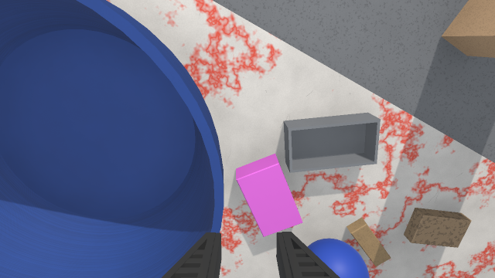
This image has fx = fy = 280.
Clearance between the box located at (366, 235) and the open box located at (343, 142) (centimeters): 7.1
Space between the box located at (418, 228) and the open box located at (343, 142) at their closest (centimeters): 8.6
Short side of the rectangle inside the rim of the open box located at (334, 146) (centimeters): 3.6
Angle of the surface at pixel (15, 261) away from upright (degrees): 13
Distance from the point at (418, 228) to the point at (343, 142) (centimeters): 12.2
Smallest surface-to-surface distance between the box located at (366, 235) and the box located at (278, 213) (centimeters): 5.7
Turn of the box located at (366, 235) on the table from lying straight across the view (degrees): 53
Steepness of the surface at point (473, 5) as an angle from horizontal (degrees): 90
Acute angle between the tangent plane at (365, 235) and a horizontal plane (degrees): 0
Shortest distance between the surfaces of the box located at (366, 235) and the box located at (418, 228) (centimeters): 2.5
